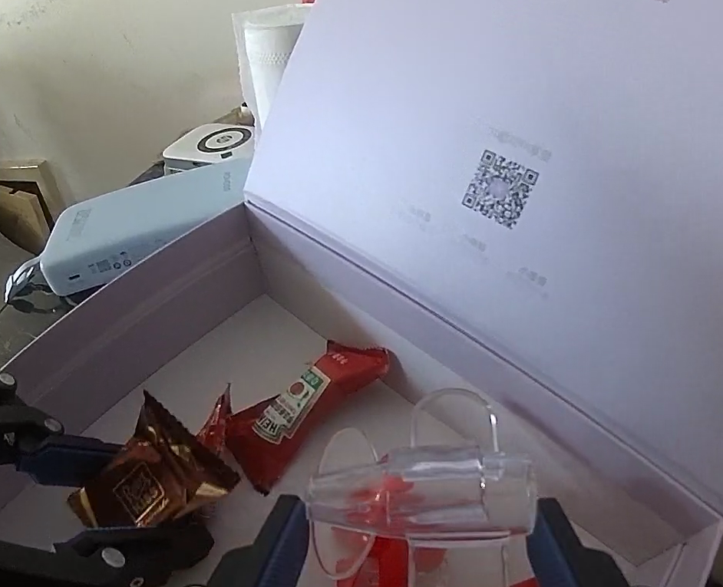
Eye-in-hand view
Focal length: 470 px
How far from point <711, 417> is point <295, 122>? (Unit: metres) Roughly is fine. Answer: 0.18 metres
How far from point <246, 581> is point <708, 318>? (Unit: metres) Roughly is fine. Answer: 0.12 metres
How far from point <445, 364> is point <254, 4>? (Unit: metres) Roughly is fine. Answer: 0.39 metres
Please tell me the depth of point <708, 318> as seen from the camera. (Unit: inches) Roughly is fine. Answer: 4 inches
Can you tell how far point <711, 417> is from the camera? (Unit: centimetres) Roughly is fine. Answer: 10 centimetres
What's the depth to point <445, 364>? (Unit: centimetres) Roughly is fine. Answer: 16 centimetres
